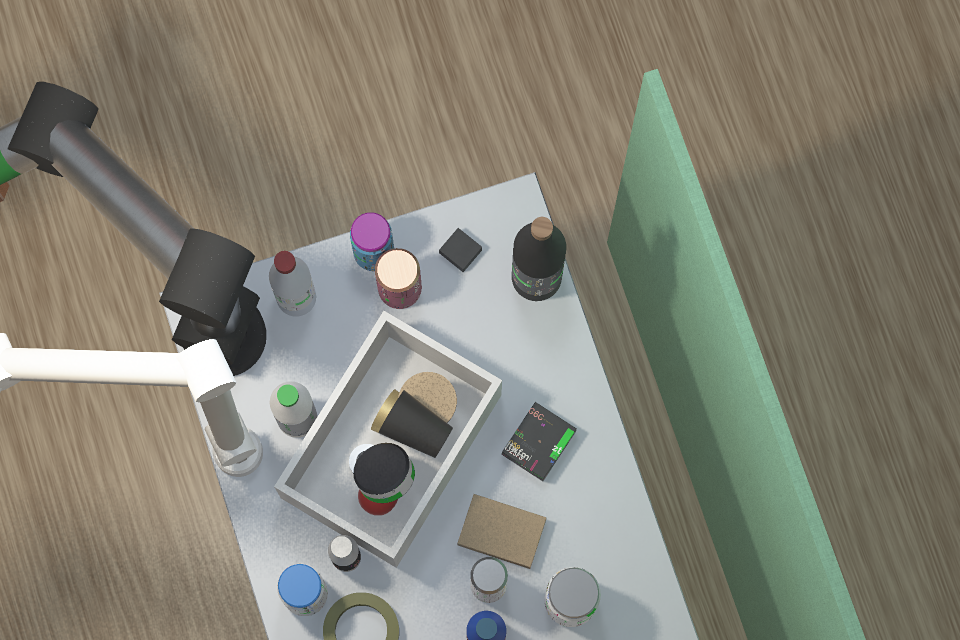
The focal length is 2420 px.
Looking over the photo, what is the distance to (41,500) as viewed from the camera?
13.957 ft

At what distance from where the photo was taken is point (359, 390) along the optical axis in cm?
359.8

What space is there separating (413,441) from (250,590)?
34.44 inches

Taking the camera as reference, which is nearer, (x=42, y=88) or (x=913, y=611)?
(x=42, y=88)

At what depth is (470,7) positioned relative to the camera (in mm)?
4447

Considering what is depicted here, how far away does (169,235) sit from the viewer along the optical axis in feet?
10.56

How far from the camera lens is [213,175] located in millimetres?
4379

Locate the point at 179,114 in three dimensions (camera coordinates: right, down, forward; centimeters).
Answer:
(-54.7, -37.4, 440.3)

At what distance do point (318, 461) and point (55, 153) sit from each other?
60.5 cm

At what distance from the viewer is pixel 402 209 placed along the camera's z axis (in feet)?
14.33

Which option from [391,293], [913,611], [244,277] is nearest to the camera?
[244,277]

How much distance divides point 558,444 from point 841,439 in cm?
89.4

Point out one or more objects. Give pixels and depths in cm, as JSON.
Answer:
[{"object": "jar", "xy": [302, 589], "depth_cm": 342.1}]

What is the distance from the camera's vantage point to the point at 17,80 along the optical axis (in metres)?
4.42

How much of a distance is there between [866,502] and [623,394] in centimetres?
46.7

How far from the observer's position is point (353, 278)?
3637 mm

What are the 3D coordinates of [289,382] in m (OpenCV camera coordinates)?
(-0.273, 0.090, 3.465)

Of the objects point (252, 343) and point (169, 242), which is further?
point (252, 343)
